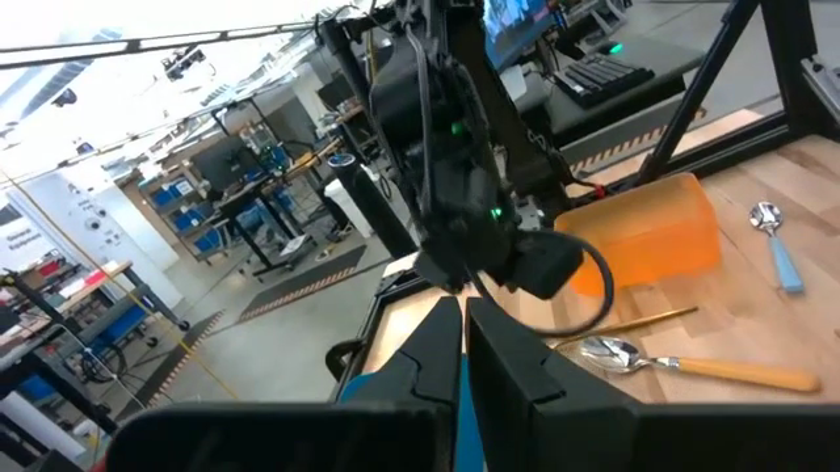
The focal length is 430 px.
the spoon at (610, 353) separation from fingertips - 38.7 cm.
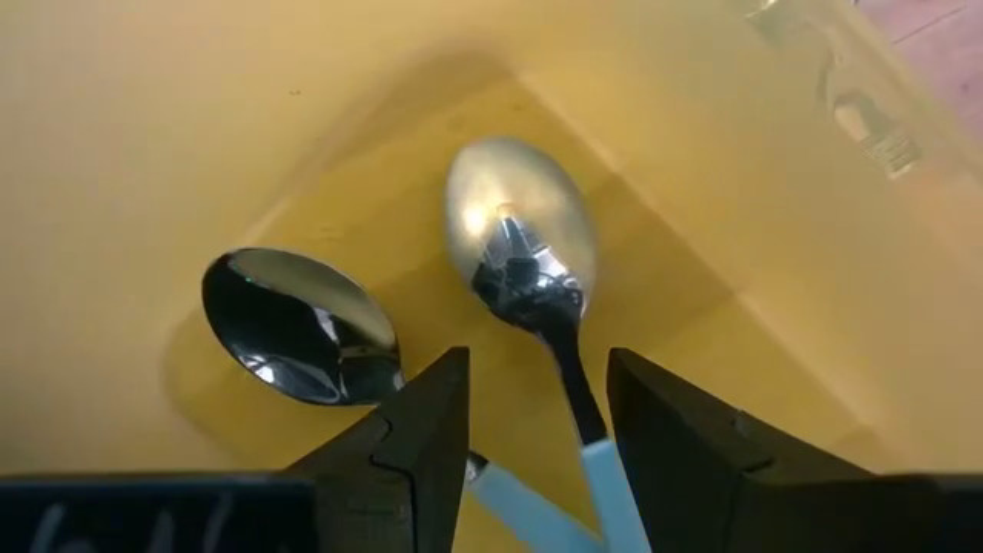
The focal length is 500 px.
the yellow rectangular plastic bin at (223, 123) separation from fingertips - 8.8 cm.
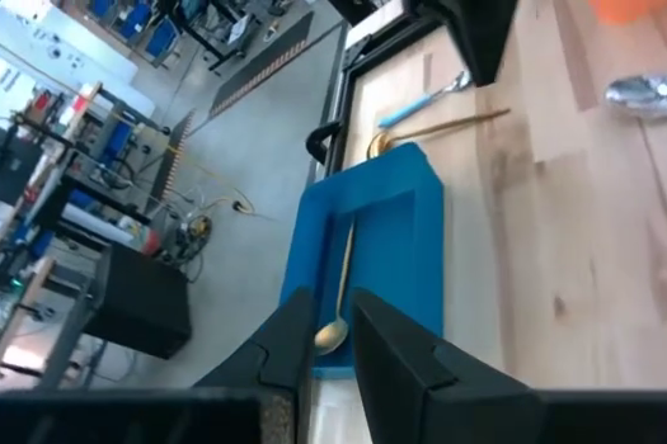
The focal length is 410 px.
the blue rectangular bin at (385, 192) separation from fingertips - 44.5 cm.
